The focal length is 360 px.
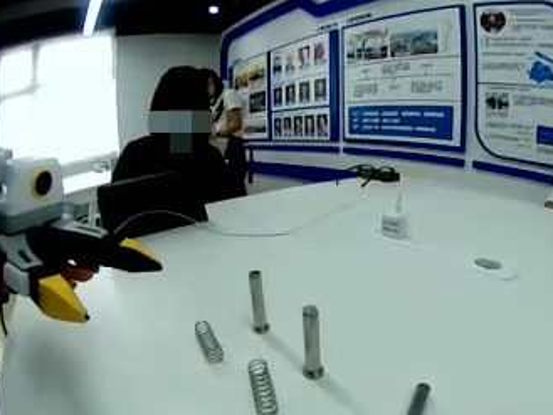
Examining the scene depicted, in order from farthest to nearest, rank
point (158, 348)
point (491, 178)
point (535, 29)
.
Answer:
point (491, 178) → point (535, 29) → point (158, 348)

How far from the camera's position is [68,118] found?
3750mm

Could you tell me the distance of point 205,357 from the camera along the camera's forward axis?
0.284 m

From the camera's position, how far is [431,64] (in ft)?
7.194

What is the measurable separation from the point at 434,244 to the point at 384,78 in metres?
2.392

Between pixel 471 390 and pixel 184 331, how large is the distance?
10.43 inches

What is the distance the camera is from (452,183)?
2.224 m

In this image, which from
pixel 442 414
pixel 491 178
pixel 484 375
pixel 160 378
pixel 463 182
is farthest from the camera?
pixel 463 182

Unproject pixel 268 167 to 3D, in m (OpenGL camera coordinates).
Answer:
(-0.105, 0.474, -4.143)

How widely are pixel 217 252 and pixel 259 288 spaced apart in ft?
0.825

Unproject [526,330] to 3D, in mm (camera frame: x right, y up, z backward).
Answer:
(241, -110, -265)

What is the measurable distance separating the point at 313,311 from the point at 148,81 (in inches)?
191.02

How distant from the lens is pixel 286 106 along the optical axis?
3.706 metres

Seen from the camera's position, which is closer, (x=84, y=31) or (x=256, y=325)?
(x=256, y=325)

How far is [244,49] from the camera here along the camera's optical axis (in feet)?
14.138

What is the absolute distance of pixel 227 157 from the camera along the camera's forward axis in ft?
8.407

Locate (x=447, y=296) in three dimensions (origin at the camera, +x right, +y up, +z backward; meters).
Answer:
(0.189, -0.095, -0.350)

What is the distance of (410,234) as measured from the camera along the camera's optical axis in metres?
0.573

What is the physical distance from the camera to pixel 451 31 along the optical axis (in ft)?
6.573

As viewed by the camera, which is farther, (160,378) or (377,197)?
(377,197)

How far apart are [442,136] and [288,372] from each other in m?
2.362

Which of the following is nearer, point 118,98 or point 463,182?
point 463,182

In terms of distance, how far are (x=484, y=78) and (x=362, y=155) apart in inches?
49.42
